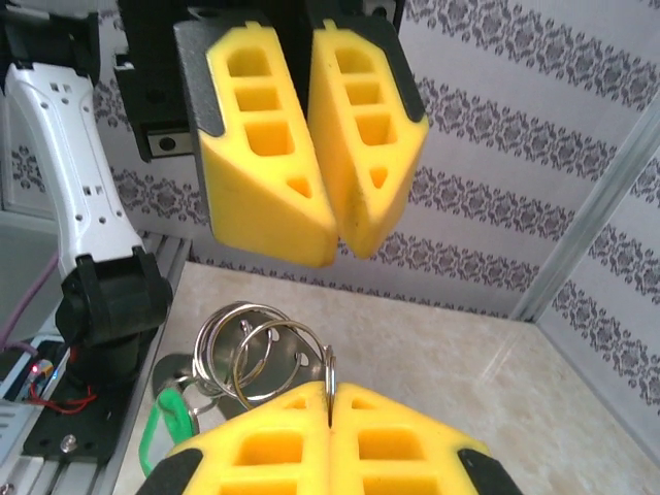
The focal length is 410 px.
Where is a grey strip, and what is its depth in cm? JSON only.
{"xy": [642, 141], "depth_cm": 71.6}
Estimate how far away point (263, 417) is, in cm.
7.4
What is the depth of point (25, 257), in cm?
55.2
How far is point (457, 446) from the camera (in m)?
0.064
